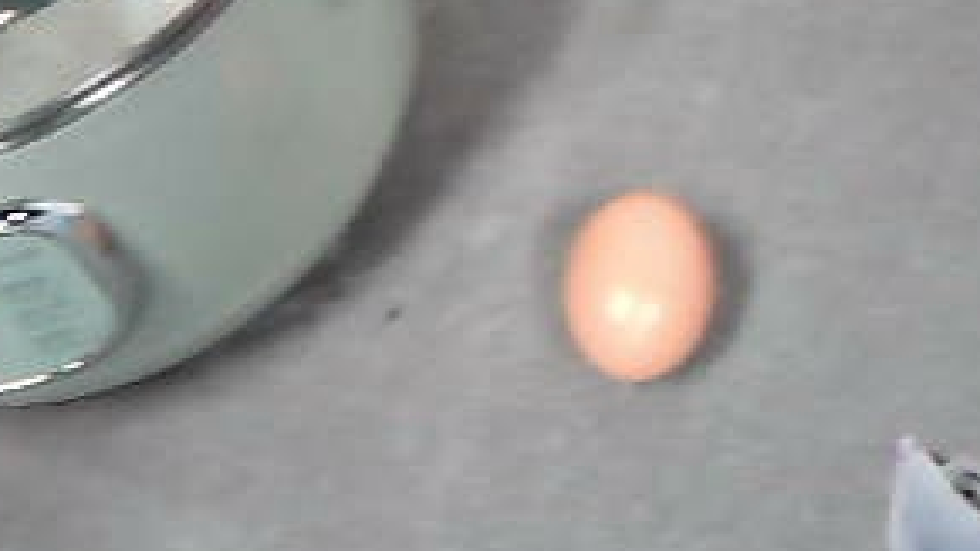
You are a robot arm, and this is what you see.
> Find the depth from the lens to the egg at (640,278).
About 431 millimetres.
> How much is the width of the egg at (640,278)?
roughly 44 millimetres
